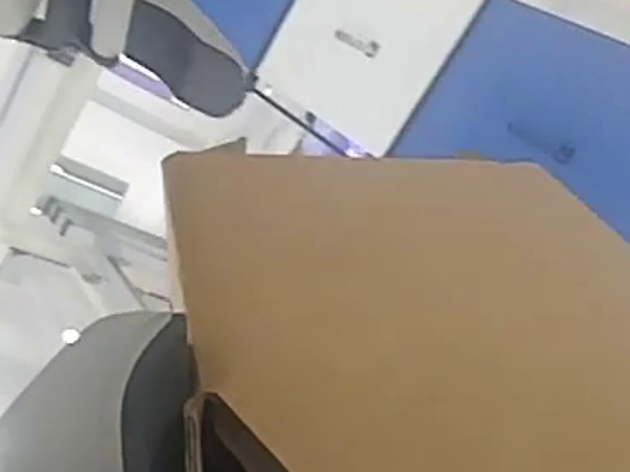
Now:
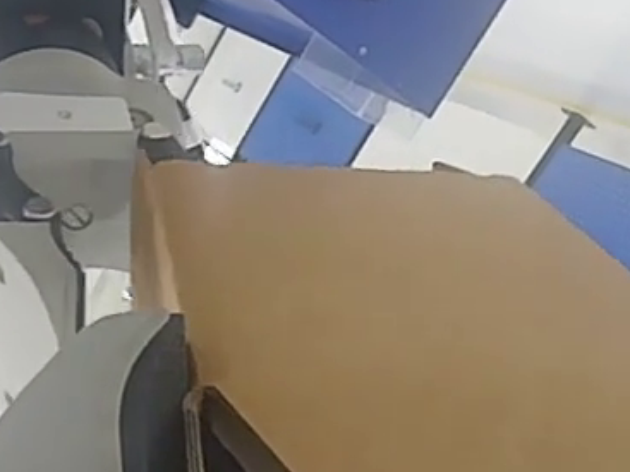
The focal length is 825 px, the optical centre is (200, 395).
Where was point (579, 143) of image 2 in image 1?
out of view
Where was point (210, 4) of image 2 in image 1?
out of view
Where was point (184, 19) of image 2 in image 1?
out of view
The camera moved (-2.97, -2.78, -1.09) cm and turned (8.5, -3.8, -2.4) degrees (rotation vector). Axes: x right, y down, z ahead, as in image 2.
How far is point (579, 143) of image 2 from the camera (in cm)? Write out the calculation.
Match in image 1: out of view, so can't triangulate
Depth by eye ≈ 385.7 cm
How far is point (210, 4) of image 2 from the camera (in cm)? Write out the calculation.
Match in image 1: out of view, so can't triangulate
Depth by eye ≈ 104.5 cm
